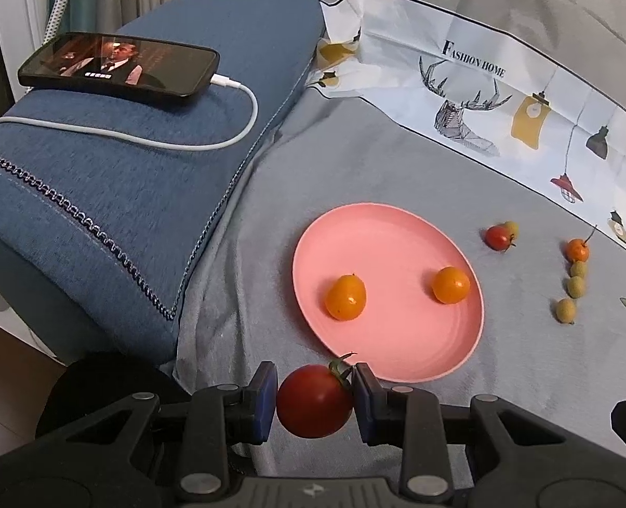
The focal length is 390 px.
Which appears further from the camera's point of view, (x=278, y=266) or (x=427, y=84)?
(x=427, y=84)

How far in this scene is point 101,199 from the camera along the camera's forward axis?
0.204 meters

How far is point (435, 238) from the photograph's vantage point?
411 mm

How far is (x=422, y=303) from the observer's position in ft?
1.230

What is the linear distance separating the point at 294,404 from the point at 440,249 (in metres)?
0.318

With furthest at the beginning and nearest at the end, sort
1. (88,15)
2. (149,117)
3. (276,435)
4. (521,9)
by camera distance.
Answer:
(88,15) > (521,9) > (276,435) > (149,117)

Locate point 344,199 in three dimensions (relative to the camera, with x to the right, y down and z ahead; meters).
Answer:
(0.035, -0.062, 0.435)

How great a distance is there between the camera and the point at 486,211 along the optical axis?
49.5 centimetres

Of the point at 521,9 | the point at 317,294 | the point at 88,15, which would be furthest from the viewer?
the point at 88,15

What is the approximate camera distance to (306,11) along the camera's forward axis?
1.583 ft

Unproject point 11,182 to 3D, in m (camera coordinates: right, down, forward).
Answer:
(-0.177, -0.045, 0.174)

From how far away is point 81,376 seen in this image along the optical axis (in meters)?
0.237

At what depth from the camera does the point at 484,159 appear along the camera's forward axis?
568 millimetres

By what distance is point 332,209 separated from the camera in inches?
15.41

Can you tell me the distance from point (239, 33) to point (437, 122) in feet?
1.198

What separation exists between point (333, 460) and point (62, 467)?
0.264 metres

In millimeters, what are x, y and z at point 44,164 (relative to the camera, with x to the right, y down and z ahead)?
(-162, -57, 189)

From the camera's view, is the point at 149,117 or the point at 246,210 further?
the point at 246,210

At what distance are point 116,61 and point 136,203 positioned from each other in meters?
0.127

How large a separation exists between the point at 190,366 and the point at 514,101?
0.682 metres

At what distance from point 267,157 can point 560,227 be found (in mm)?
454

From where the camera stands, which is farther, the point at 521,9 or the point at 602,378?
the point at 521,9

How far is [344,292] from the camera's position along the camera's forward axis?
13.10 inches
